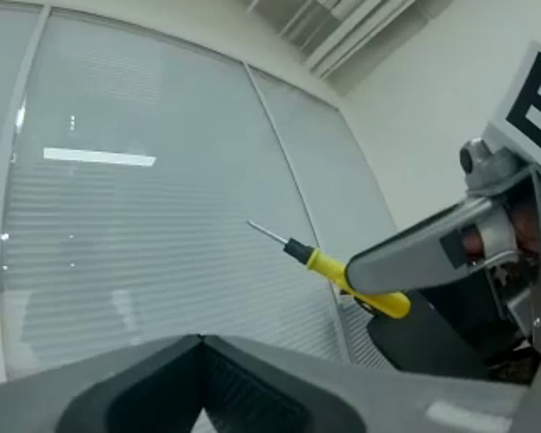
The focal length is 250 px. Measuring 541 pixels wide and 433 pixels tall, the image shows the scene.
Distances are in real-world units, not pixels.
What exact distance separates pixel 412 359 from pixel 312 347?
0.315m

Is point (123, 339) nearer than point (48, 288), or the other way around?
point (48, 288)

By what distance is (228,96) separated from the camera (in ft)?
3.560

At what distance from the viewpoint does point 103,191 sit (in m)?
0.539

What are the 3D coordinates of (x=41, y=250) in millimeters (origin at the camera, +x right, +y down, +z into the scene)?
(-471, 77, 390)

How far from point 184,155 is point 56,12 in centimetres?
85.2

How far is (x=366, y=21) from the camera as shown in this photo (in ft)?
5.891

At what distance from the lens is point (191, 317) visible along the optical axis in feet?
1.914

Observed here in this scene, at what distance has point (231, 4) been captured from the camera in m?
1.769

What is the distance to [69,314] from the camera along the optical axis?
0.391 m

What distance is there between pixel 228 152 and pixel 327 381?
0.908m

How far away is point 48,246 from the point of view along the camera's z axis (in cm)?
40.2

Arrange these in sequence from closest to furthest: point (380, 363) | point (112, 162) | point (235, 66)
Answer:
point (112, 162) < point (380, 363) < point (235, 66)

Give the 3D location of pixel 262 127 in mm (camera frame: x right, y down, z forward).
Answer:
(-28, -413, 1152)

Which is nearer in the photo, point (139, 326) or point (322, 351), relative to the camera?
point (139, 326)

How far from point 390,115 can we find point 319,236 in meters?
1.518

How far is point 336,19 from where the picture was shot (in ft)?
6.797

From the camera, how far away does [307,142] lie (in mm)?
1399

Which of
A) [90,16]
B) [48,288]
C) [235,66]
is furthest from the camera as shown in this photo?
[235,66]

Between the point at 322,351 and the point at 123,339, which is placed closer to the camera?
the point at 123,339

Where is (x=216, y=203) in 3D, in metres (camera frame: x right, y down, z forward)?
(-0.167, -0.042, 0.785)

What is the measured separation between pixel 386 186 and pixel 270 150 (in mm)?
1230

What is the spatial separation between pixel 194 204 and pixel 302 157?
72.5cm
